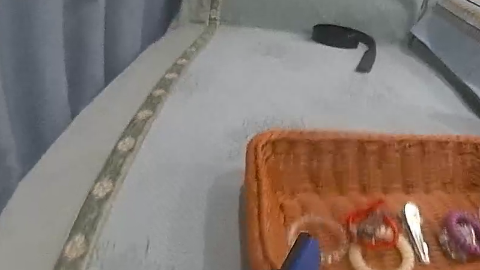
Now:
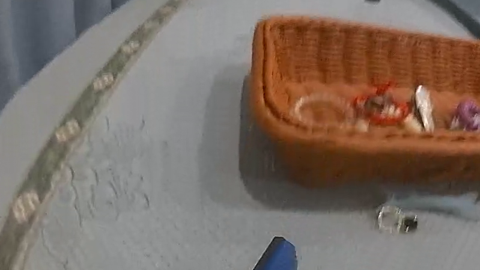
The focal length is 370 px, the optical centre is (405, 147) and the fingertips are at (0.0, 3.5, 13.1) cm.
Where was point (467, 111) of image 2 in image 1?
[456, 222]
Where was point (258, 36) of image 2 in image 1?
[250, 154]
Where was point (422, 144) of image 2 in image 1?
out of view
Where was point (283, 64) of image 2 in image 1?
[276, 180]
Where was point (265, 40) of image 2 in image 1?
[257, 159]
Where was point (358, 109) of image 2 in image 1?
[351, 235]
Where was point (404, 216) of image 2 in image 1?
out of view
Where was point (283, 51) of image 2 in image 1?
[275, 166]
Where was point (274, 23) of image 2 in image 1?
[266, 141]
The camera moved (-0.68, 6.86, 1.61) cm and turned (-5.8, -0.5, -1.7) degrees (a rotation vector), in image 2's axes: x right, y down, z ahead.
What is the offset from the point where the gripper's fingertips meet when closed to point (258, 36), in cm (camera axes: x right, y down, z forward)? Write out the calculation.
In image 1: (250, 154)
Lens distortion: too large to triangulate
Depth ≈ 26.4 cm
Right of the camera ≈ -11.5 cm
Down from the camera ≈ -8.6 cm
Offset = (right, down, depth) − fingertips = (-11.5, -8.6, 26.4) − (0.0, 3.5, 13.1) = (-11.5, -12.1, 13.3) cm
Would the fingertips close on that exact spot? no
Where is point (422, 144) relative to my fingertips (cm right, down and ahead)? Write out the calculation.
In image 1: out of view, so can't triangulate
Depth ≈ 20.8 cm
Right of the camera = (x − centre x) × depth ÷ focal length = (422 − 405) × 20.8 ÷ 370 = 1.0 cm
Down from the camera = (y − centre y) × depth ÷ focal length = (144 − 147) × 20.8 ÷ 370 = -0.2 cm
Offset = (right, down, depth) − fingertips = (1.0, -0.2, 20.8) − (0.0, 3.5, 13.1) = (1.0, -3.7, 7.7) cm
Would the fingertips close on that exact spot? no
